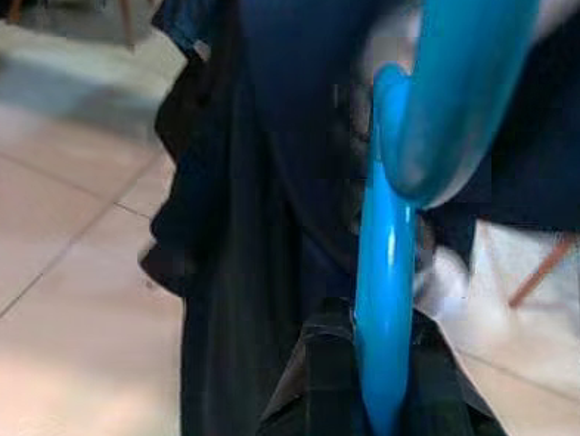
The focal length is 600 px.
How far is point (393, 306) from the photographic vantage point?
74 mm

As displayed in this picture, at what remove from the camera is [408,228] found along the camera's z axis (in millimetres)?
77

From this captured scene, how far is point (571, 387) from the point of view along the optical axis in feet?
3.596

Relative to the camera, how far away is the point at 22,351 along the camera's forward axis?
3.153 ft

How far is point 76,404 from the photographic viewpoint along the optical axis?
2.998ft

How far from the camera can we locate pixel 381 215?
0.078 metres

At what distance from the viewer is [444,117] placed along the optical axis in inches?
2.40

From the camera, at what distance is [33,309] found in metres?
1.021

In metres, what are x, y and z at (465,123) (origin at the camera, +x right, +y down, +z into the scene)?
(0.018, -0.010, 0.061)

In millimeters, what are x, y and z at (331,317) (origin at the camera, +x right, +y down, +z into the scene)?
(6, 15, 92)

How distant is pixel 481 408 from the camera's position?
2.91 inches

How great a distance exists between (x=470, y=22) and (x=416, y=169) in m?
0.015

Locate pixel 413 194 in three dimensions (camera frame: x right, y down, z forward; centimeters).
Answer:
(1.4, -0.3, 6.5)
